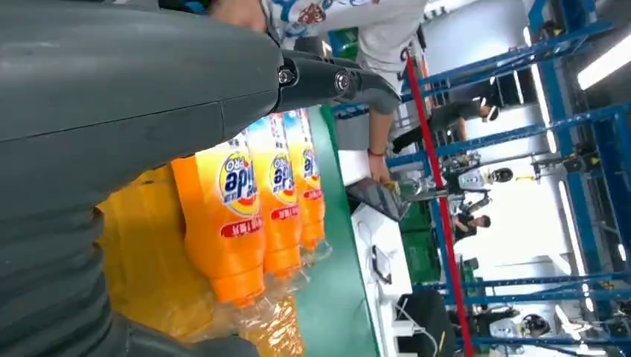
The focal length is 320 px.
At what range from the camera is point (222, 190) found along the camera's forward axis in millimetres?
311

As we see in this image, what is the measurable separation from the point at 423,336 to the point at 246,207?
2.473 feet

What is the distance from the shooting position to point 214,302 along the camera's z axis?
0.355m

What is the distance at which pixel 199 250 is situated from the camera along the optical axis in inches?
12.40

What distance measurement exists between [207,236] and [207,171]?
6.3cm

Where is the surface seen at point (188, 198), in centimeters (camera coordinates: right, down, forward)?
(-12.6, 1.7, 30.6)

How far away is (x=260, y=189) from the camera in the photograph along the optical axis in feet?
1.227

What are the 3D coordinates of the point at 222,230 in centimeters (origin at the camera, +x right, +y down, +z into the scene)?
(-9.5, 4.9, 30.9)

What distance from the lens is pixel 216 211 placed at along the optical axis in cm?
30.6

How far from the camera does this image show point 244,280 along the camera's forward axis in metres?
0.328

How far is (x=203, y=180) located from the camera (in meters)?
0.300

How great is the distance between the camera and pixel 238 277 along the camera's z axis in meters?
0.324

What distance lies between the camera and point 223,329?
36.2cm

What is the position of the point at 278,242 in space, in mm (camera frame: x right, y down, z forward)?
(-51, 76, 391)
